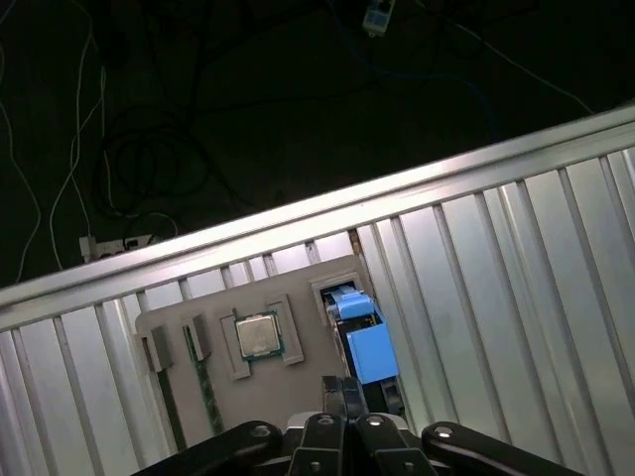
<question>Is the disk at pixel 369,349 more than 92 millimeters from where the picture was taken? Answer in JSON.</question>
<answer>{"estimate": true}</answer>
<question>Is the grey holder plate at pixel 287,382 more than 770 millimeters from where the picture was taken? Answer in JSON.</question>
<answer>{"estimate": false}</answer>
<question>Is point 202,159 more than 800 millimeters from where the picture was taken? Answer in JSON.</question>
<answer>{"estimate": true}</answer>
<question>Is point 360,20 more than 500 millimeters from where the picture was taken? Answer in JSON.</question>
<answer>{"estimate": true}</answer>
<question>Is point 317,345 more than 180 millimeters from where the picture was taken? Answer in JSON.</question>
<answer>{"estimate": true}</answer>
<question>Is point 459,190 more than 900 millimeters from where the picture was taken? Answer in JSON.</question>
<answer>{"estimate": false}</answer>
